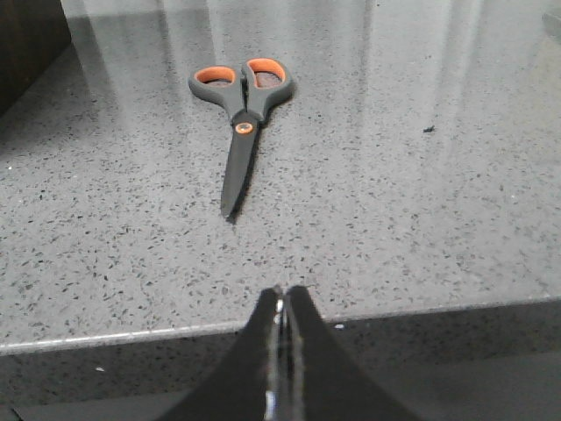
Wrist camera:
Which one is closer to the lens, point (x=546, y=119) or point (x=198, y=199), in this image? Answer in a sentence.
Comparing point (x=546, y=119) with point (x=198, y=199), the nearer to the camera is point (x=198, y=199).
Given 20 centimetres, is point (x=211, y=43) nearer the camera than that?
no
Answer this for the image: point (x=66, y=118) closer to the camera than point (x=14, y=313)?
no
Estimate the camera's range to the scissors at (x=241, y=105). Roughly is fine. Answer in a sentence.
The scissors at (x=241, y=105) appears at a camera distance of 30 centimetres.
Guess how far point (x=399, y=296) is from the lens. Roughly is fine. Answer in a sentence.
From where the picture was taken, point (x=399, y=296) is about 17 centimetres away.
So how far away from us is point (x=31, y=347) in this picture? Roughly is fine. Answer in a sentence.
From where the picture was taken, point (x=31, y=347) is about 16 centimetres away.
